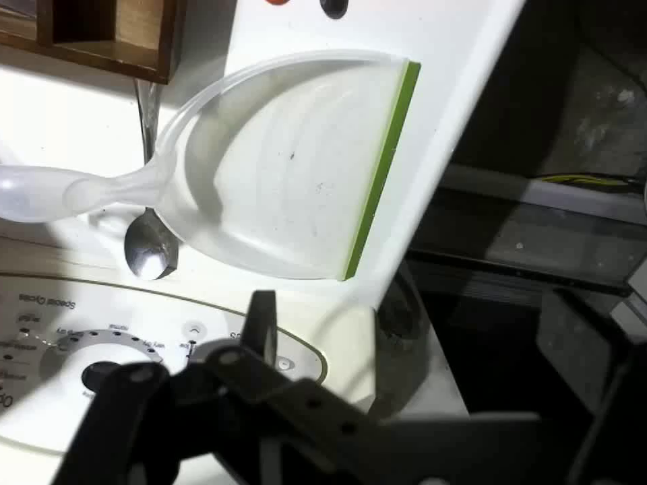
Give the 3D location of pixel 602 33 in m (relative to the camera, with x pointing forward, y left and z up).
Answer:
(1.252, -0.698, 0.525)

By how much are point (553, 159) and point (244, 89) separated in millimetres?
1301

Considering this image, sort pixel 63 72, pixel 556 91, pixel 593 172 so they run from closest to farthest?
pixel 63 72 < pixel 556 91 < pixel 593 172

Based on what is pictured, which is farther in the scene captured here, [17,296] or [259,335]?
[17,296]

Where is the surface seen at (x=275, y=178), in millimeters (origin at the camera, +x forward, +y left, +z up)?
(413, 40, 54)

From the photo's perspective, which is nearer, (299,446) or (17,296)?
(299,446)

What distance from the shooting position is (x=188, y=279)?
45.5 cm

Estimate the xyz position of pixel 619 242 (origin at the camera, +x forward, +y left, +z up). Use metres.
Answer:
(1.572, -0.932, 0.001)

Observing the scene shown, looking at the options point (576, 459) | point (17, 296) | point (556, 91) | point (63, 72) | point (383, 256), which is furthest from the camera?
point (556, 91)

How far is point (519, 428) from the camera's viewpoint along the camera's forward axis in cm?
9.3

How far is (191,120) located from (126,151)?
0.060m

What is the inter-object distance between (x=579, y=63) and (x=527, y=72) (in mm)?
139

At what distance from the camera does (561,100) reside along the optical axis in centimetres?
134.4

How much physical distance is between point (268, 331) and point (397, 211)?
1.064ft

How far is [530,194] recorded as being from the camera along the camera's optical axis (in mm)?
1466

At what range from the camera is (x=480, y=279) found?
149.5 centimetres

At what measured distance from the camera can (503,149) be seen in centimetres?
140.2

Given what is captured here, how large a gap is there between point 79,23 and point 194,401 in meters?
0.296

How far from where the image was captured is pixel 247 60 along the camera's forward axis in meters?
0.361

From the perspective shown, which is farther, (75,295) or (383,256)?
(383,256)

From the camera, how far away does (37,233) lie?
0.419 meters

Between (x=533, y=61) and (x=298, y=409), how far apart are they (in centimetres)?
138.9

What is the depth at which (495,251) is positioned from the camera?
1.525 metres
